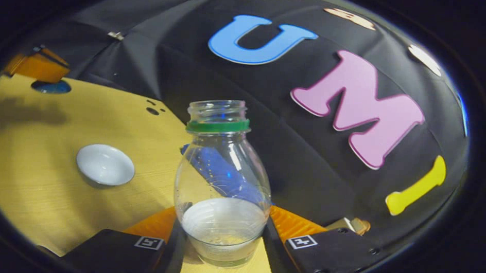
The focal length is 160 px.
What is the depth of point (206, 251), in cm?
9.3
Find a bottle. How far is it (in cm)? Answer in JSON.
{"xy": [221, 183], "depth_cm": 8.0}
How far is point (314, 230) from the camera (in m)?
0.075
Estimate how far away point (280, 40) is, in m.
0.364
